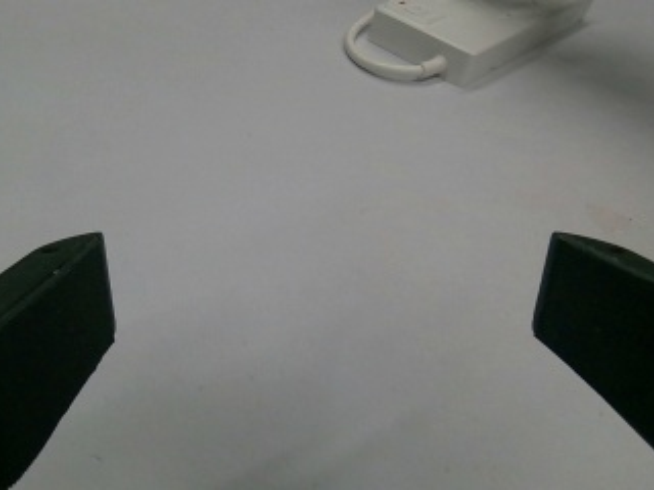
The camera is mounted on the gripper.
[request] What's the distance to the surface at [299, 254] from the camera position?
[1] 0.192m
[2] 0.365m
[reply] [1]
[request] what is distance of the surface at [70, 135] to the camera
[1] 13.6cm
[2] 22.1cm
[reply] [2]
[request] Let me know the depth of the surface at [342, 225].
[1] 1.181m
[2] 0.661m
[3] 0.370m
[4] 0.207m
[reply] [4]
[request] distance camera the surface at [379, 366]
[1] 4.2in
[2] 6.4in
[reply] [2]
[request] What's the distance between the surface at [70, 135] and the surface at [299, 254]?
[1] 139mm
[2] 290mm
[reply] [1]
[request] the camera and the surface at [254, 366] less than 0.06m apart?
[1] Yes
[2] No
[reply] [2]
